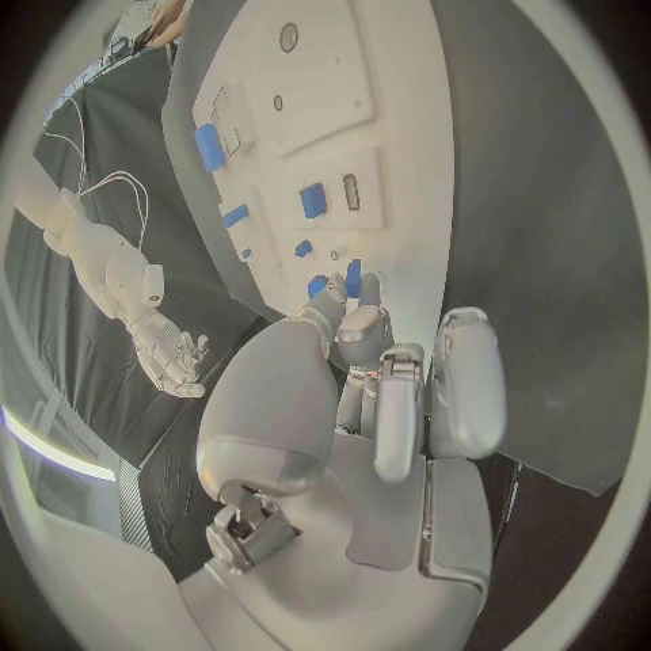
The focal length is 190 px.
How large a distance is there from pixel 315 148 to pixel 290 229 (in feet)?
0.327

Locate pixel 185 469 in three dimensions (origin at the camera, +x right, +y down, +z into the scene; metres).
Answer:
(-0.765, 0.606, 0.690)

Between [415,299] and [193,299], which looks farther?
[193,299]

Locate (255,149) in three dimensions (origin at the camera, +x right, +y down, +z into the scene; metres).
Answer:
(-0.089, -0.175, 0.174)

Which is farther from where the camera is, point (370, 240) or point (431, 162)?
point (370, 240)

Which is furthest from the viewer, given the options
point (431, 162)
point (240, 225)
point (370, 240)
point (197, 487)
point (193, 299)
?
point (193, 299)

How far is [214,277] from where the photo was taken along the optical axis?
1.051m

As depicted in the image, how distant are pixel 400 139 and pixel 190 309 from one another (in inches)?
50.36

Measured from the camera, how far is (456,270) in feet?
0.399

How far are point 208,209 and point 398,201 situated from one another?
0.491 metres

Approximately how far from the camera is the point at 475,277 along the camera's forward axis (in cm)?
11.3

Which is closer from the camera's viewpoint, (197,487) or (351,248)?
(351,248)

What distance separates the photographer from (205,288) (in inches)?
40.20

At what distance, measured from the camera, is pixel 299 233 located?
8.55 inches

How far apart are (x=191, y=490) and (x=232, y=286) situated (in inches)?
32.48

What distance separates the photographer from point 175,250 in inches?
31.66

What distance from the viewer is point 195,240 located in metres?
0.886

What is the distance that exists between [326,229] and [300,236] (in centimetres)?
4.8

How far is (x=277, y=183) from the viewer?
0.185m

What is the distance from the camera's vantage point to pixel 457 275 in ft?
0.403

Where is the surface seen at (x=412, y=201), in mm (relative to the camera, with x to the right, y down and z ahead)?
(61, -73, 112)

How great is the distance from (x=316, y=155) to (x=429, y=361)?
0.201 metres

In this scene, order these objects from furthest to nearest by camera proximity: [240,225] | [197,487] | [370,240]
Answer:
[197,487]
[240,225]
[370,240]
